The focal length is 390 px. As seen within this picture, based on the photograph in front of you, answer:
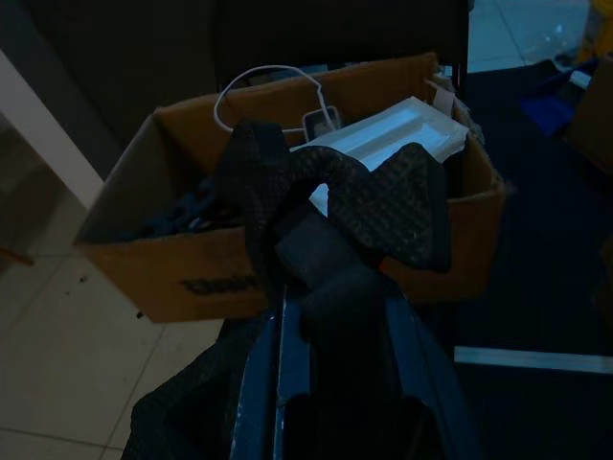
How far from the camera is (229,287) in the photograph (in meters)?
0.435

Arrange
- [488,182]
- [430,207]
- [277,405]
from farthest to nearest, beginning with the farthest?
1. [488,182]
2. [430,207]
3. [277,405]

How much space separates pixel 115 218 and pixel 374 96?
390mm

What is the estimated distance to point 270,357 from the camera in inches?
2.74

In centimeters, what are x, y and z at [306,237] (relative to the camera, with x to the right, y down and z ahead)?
(0.0, 0.3, 9.4)

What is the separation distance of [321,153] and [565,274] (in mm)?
929

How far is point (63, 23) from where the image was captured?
0.869 m

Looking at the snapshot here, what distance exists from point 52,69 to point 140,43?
0.236 meters

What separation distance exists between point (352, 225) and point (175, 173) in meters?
0.610

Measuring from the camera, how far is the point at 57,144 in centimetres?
98.7

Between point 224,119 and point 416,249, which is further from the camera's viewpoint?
point 224,119

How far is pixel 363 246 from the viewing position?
91 millimetres

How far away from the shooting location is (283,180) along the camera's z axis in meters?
0.101

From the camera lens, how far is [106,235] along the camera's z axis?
18.37 inches

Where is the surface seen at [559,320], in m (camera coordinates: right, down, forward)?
(0.501, 0.189, 0.769)

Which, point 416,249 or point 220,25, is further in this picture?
point 220,25

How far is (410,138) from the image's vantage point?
1.361 feet

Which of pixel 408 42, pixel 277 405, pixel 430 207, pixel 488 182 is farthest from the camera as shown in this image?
pixel 408 42

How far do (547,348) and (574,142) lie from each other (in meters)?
0.597

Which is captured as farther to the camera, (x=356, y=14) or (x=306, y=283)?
(x=356, y=14)

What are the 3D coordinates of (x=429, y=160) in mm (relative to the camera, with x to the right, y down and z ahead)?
(30, -15, 94)

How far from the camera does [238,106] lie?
1.940 ft

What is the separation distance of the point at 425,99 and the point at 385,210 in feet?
1.651
